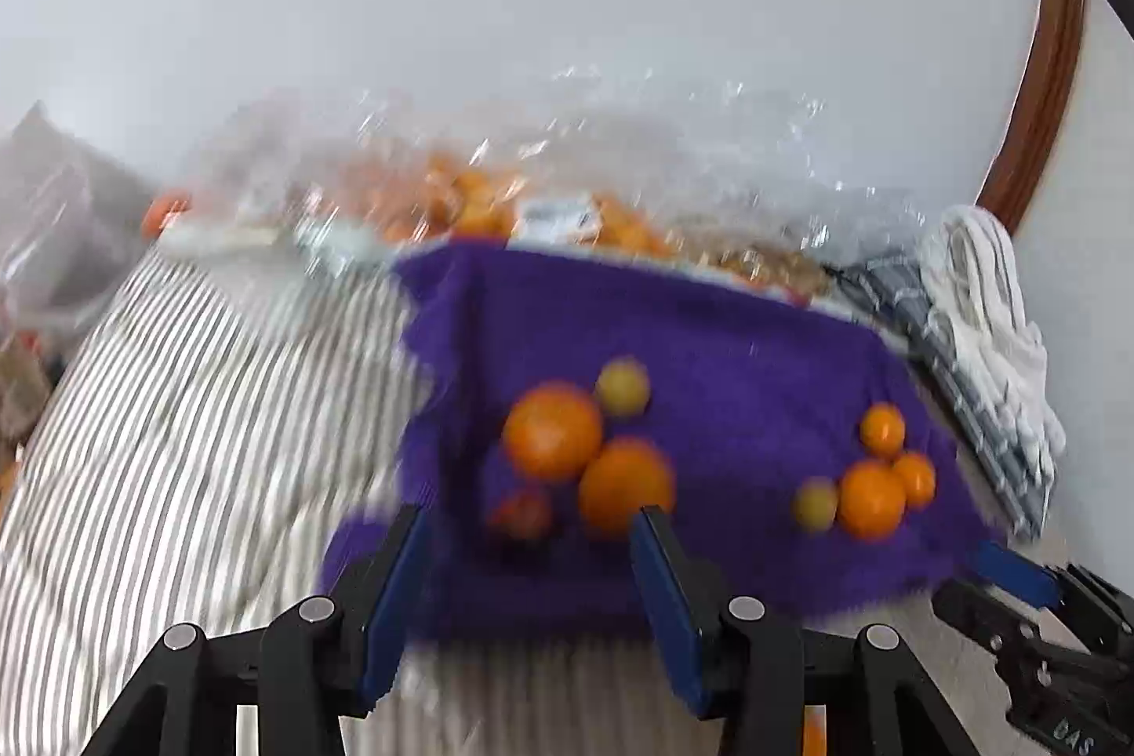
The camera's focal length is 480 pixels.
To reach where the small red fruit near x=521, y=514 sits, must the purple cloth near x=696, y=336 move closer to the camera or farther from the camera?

closer

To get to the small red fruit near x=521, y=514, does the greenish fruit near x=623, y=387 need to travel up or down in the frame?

down

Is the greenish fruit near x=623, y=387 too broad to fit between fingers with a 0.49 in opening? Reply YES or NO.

YES.

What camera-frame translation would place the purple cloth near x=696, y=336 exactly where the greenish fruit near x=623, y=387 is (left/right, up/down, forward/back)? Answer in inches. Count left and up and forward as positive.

+2.4, -1.3, -2.6

